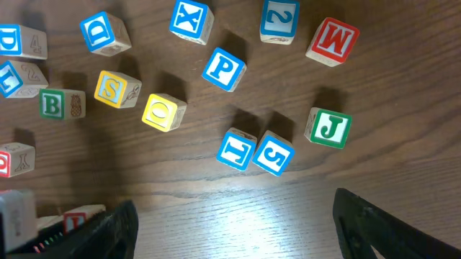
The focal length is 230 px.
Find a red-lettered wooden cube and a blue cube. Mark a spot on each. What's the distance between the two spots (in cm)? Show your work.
Red-lettered wooden cube: at (336, 35), depth ≈ 19.2 cm
Blue cube: at (225, 68), depth ≈ 21.0 cm
Difference across the image ≈ 9.5 cm
Depth difference = 21.0 − 19.2 = 1.8 cm
Total distance = √(difference across the image² + depth difference²) = √(9.5² + 1.8²) = 9.7 cm
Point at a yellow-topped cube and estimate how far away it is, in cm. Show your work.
Position in the image: (166, 108)
Opposite edges: (146, 104), (181, 120)
Size in pixels = √((181 − 146)² + (120 − 104)²) = 38 px
Actual size ≈ 3.7 cm
Distance = focal length × actual size / size in pixels = 230 × 3.7 / 38 = 22.4 cm
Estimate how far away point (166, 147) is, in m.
0.262
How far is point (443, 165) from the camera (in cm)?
22.1
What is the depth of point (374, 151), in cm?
22.9
